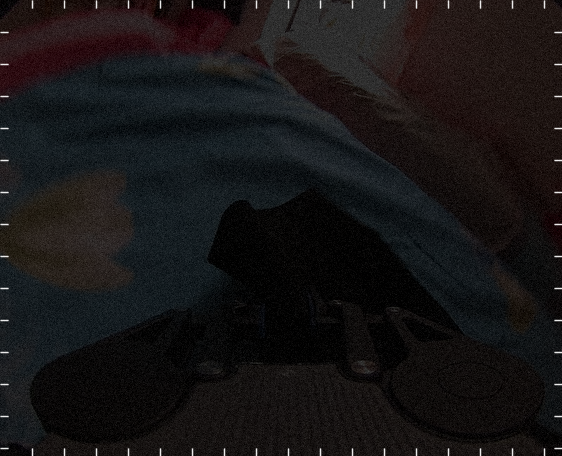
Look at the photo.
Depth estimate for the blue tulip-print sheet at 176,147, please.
0.247 m
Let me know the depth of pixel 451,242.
0.292 m
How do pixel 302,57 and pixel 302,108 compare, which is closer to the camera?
pixel 302,108
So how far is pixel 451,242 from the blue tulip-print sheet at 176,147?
0.344 m
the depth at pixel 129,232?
0.170 m
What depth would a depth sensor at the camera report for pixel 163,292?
0.153 m
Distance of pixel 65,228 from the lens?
0.146 m
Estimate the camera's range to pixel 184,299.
0.157 m
